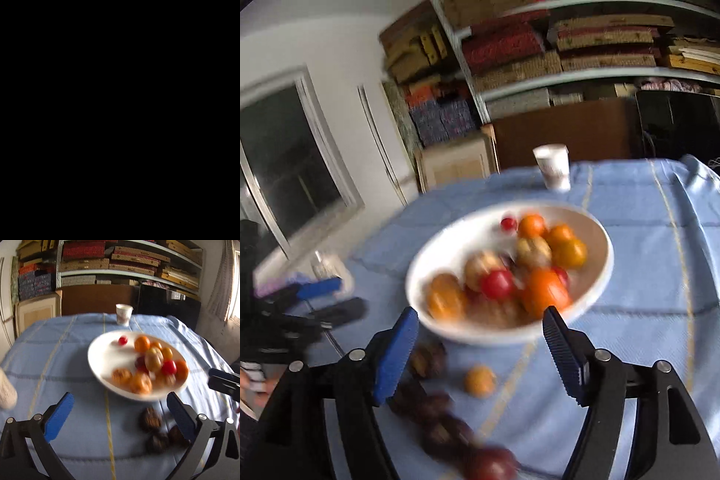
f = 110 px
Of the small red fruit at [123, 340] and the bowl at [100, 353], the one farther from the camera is the small red fruit.
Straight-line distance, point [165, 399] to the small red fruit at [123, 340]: 20.5 centimeters.
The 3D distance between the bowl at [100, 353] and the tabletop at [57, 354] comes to 13.0 centimeters.
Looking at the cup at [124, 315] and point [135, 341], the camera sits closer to point [135, 341].
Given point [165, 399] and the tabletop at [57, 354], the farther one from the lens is the tabletop at [57, 354].
